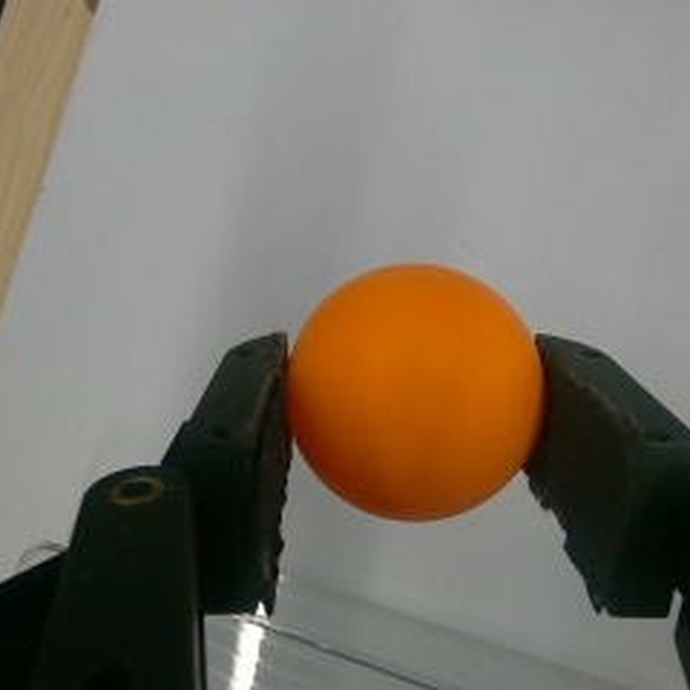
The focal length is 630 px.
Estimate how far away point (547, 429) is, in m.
0.084
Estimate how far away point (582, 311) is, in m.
0.272
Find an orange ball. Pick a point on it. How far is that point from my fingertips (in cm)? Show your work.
Where the fingertips would meet: at (409, 386), depth ≈ 11.4 cm
Orange ball: at (412, 363), depth ≈ 7.7 cm
Ahead = object depth − fingertip depth = 7.7 − 11.4 = -3.7 cm
Right of the fingertips ≈ -0.3 cm
Down from the fingertips ≈ -0.5 cm
Total distance = √(ahead² + right² + down²) = √((-3.7)² + (-0.3)² + (-0.5)²) = 3.7 cm
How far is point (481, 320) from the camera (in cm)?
8.1
